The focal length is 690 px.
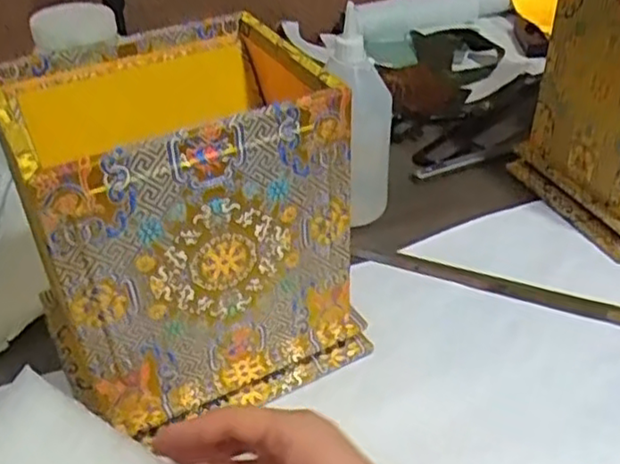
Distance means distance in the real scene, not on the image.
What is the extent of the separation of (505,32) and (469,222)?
45.5 cm

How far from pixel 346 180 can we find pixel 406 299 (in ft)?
0.590

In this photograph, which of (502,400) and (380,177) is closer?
(502,400)

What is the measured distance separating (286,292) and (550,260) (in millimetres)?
275

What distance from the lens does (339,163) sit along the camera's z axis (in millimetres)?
423

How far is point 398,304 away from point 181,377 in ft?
0.659

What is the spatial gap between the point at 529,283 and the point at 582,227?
0.318ft

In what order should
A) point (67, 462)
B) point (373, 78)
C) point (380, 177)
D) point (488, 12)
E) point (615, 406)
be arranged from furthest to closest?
point (488, 12) > point (380, 177) > point (373, 78) > point (615, 406) > point (67, 462)

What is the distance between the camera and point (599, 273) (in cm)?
59.9

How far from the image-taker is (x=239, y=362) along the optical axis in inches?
18.77

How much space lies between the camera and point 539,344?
1.756 ft

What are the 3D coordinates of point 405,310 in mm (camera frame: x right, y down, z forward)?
(80, 65, 572)

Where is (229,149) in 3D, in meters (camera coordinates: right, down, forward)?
(-0.044, -0.045, 0.378)

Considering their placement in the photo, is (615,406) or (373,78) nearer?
(615,406)

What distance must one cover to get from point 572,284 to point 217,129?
367 mm

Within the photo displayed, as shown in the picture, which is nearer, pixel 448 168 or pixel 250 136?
pixel 250 136

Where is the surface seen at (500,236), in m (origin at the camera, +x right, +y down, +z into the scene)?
(0.173, 0.004, 0.617)

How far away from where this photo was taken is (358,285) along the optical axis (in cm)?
58.2

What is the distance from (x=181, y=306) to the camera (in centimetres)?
42.1

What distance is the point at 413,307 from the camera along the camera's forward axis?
22.66 inches

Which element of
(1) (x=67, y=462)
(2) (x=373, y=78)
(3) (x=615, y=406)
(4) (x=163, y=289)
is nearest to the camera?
(1) (x=67, y=462)

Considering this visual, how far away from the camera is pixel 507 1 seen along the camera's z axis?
102.0cm

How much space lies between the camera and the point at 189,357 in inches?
17.67
